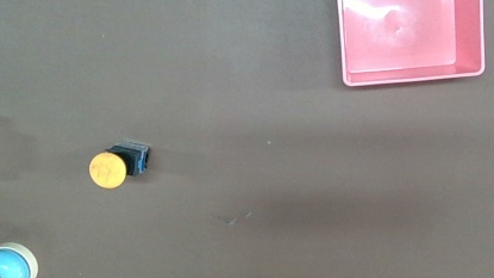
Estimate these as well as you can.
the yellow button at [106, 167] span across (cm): 4
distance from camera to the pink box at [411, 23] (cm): 52
